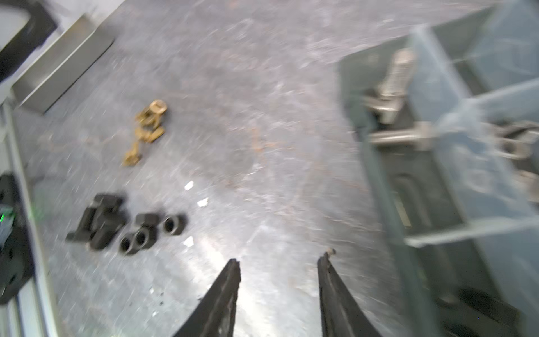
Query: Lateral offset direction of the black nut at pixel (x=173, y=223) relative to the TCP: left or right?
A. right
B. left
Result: B. left
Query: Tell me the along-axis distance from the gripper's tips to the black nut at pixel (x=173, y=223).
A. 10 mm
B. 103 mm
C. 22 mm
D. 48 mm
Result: B. 103 mm
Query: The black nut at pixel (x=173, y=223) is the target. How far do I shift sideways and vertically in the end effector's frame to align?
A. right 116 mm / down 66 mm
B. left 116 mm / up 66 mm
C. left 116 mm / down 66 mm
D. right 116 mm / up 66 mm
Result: C. left 116 mm / down 66 mm
